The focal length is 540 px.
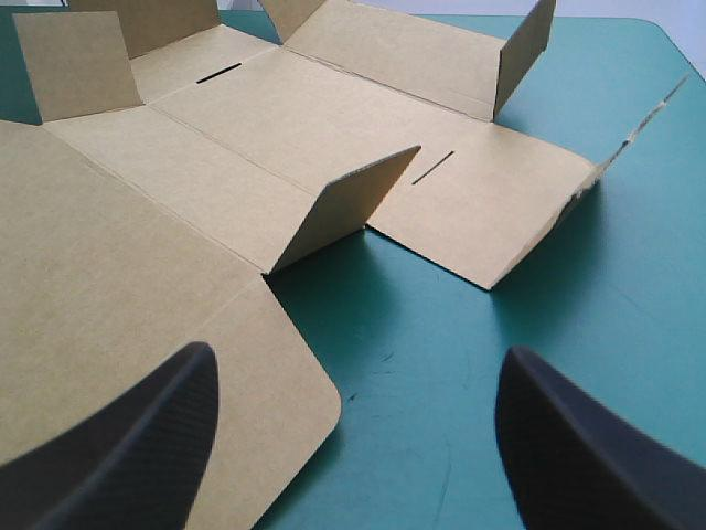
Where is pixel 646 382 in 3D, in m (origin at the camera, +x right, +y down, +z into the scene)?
(0.165, 0.080, 0.308)

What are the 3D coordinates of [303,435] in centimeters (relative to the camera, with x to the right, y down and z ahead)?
(-2.4, 10.1, 28.1)

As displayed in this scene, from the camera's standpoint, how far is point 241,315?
1.111 ft

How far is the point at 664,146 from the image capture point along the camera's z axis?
1.601ft

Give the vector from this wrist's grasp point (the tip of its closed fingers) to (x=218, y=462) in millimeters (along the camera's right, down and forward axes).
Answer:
(-66, 77, 147)

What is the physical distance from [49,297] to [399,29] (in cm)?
48.3

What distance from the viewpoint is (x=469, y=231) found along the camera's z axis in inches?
15.72

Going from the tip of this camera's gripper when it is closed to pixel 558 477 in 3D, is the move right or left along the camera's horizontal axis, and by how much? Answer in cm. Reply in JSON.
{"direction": "right", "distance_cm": 3.3}

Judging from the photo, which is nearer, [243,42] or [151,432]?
[151,432]

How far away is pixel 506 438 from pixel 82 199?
0.39m

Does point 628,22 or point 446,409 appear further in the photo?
point 628,22

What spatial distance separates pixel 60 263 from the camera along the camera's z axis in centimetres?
37.0

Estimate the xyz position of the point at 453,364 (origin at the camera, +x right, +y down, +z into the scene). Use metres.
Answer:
(0.059, 0.072, 0.314)

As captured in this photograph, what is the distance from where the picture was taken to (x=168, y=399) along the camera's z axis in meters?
0.09

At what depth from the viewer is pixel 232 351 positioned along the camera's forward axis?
319mm

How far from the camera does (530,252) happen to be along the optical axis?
384 millimetres

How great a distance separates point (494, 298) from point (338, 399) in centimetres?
12.4

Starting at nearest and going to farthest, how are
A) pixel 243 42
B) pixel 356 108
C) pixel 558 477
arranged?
pixel 558 477
pixel 356 108
pixel 243 42

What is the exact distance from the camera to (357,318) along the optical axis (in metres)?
0.34

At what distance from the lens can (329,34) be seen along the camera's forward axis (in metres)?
0.65

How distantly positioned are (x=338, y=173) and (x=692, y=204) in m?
0.28

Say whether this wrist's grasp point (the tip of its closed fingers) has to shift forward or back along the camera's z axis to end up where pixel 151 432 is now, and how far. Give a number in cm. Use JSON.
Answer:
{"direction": "back", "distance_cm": 3.6}

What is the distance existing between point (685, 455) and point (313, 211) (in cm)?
23.0

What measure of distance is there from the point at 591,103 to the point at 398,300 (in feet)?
1.10

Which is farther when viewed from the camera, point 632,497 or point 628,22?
point 628,22

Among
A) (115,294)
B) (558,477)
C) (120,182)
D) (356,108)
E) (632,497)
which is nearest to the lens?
(632,497)

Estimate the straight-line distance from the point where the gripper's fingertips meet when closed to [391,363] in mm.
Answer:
198
